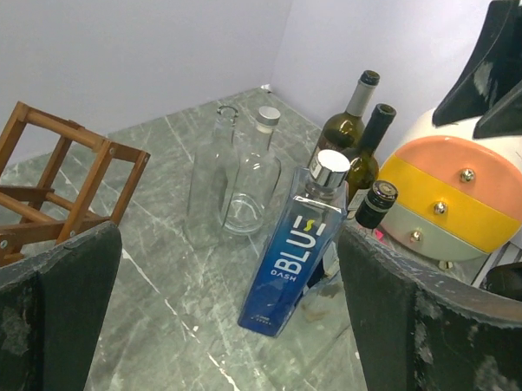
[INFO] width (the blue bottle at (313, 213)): 5.8cm
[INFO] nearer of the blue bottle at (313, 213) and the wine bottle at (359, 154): The blue bottle
